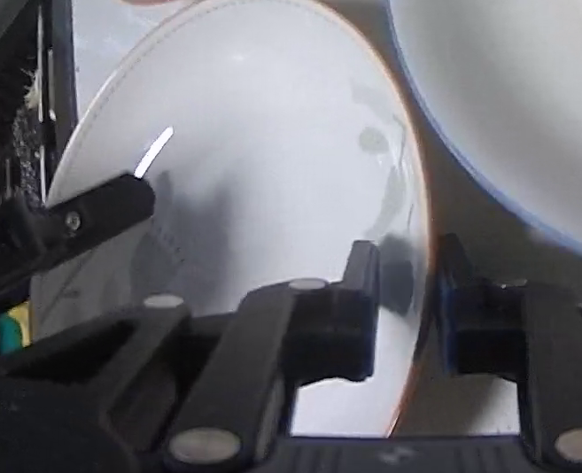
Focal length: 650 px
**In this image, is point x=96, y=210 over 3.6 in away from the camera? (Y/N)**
Y

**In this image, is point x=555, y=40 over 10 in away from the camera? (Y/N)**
N

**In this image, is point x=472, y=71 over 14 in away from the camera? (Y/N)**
N

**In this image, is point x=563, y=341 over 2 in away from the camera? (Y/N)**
Y

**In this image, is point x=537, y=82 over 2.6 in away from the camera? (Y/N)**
Y

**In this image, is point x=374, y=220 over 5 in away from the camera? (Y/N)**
Y

